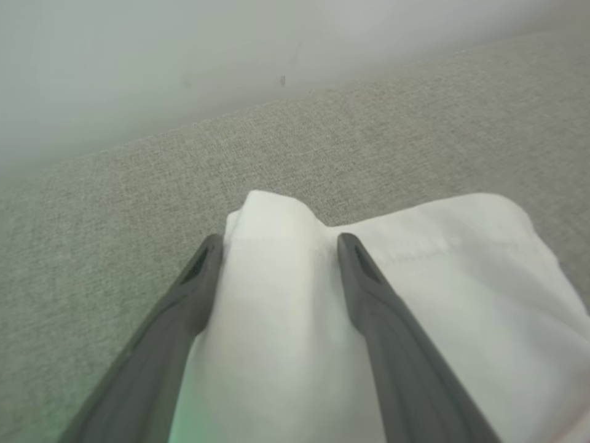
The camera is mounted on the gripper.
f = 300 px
How do point (82,98) and point (432,110) compare, which is closer to the camera?
(a) point (432,110)
(b) point (82,98)
Answer: (a)
In this picture, how far from the camera is point (30,96)?
(a) 20.2 centimetres
(b) 10.8 centimetres
Answer: (a)
In this picture, how far from the camera is point (117,45)?
(a) 6.3 centimetres
(b) 3.5 centimetres
(c) 20.7 centimetres
(d) 11.4 centimetres
Answer: (c)
How far is point (522,74) from where the picture was taken?
(a) 51.7 centimetres
(b) 31.0 centimetres
(c) 18.6 centimetres
(d) 86.0 centimetres
Answer: (c)
